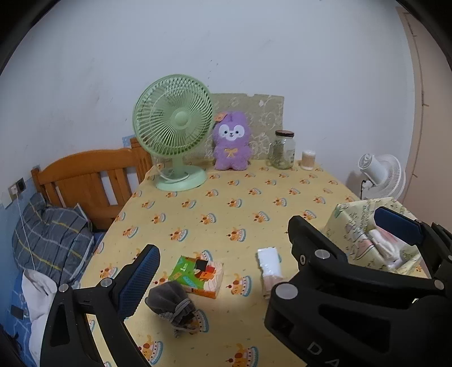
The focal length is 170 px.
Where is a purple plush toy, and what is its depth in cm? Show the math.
Position in the image: (232, 141)
Opposite edges: (213, 141), (249, 140)
Size in the image = √((249 − 213)² + (141 − 140)²) = 36 px
Physical size ≈ 12.8 cm
Distance from the camera = focal length × physical size ÷ size in the image = 170 × 12.8 ÷ 36 = 60.4 cm
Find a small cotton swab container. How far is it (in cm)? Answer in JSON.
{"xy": [308, 159], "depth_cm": 61.0}
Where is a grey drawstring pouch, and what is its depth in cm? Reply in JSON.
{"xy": [172, 303], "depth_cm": 17.2}
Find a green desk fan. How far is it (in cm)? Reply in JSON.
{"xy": [174, 127], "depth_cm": 36.6}
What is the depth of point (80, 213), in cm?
67.8
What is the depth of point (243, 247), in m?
0.31
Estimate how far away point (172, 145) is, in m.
0.40
